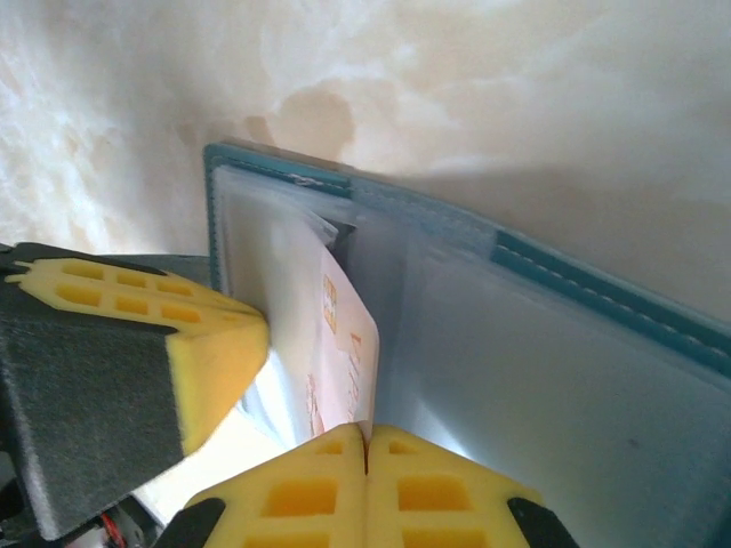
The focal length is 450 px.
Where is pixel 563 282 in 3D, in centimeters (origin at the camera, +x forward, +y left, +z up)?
(8.5, -3.8, -0.1)

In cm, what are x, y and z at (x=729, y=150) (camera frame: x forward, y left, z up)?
(6.6, -5.4, 1.9)

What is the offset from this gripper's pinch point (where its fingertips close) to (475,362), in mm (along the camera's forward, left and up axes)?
(7, -24, 17)

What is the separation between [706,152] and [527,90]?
0.030m

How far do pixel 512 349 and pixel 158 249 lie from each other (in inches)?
5.95

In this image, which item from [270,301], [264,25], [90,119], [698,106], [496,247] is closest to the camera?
[698,106]

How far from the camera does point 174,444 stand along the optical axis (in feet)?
0.371

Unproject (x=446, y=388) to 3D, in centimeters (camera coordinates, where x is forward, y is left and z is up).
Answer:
(10.7, -1.9, -2.6)

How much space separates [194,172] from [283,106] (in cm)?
5.2

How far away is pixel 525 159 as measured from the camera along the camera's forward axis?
84mm

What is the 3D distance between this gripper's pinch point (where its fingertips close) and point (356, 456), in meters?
0.018

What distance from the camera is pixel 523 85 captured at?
0.080m

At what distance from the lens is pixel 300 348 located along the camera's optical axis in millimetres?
132

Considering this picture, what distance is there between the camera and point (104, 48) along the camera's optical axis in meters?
0.162

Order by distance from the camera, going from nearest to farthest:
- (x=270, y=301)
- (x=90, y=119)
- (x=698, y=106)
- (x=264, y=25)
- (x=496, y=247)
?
(x=698, y=106), (x=496, y=247), (x=264, y=25), (x=270, y=301), (x=90, y=119)

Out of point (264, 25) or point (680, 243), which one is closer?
point (680, 243)

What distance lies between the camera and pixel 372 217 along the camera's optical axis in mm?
107

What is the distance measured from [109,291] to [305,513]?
0.079 metres

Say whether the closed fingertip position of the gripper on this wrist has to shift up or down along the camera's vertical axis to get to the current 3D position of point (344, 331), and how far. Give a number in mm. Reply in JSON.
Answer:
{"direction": "up", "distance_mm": 23}

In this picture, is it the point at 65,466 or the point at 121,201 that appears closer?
the point at 65,466

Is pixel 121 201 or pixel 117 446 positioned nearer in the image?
pixel 117 446

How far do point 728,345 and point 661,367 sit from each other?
0.033 ft

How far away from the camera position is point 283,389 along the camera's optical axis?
0.484 feet

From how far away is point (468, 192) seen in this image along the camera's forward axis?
0.306ft

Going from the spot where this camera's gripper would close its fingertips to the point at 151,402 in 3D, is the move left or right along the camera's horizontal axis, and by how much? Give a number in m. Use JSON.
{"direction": "left", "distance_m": 0.052}

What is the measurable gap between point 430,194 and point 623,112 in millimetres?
40

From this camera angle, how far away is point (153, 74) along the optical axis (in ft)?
0.487
